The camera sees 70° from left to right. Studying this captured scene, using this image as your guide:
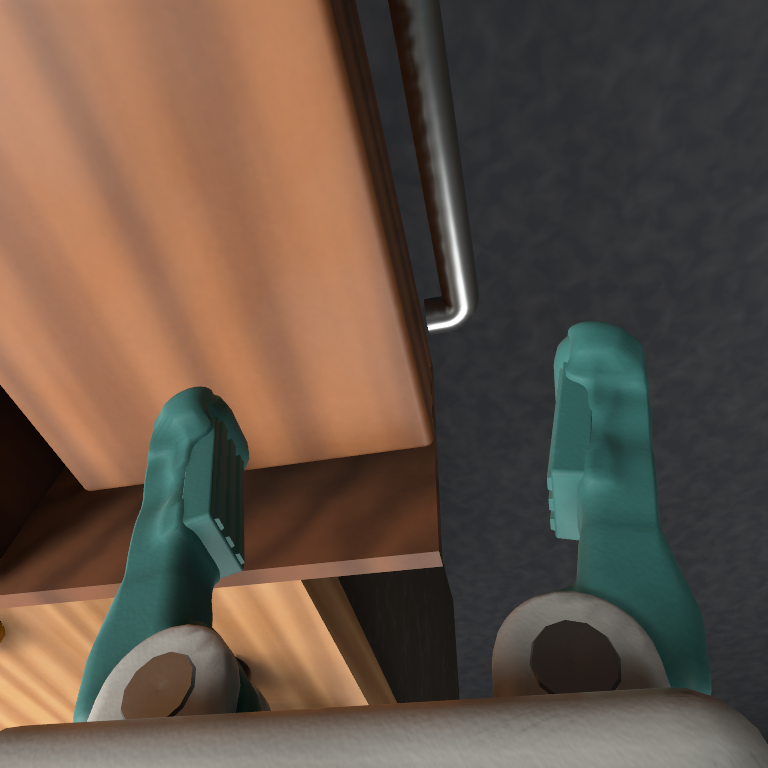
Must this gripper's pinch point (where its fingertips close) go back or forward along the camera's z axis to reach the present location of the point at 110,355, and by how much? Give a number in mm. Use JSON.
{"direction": "forward", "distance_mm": 40}

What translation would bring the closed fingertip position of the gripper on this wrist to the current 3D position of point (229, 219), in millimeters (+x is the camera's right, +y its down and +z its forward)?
(-40, -44, 13)

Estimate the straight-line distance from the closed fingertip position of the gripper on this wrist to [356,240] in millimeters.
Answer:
43

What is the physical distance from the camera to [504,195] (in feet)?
3.220

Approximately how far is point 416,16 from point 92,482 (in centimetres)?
18.2

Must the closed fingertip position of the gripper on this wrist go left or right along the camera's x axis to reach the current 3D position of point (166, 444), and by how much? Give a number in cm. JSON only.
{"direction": "left", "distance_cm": 4.6}

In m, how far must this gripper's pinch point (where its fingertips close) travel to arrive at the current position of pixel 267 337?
0.051

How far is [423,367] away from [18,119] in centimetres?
12.7

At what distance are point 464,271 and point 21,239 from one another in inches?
4.79

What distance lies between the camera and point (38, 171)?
13.1cm

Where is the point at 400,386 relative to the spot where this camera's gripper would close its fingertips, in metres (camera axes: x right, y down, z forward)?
(0.004, -0.002, 0.043)

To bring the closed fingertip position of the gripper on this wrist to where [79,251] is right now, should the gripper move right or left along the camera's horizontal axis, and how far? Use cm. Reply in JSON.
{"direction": "left", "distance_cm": 8.2}

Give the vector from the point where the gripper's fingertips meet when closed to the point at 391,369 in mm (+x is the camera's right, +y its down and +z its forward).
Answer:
(1, -7, 39)

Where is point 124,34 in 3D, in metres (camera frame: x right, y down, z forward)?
(-0.054, -0.073, 0.113)

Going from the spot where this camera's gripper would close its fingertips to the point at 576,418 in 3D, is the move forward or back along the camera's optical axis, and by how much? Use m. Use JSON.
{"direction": "back", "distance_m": 0.032}

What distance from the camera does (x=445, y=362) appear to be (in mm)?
1209

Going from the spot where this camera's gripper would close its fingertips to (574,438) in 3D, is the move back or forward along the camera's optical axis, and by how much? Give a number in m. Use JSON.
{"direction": "back", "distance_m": 0.035}

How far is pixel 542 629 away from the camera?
0.206 ft

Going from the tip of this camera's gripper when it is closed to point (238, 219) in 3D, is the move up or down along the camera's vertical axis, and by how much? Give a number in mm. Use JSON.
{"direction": "up", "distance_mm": 44}

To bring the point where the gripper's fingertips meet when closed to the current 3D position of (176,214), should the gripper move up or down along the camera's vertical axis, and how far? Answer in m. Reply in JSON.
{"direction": "up", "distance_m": 0.045}
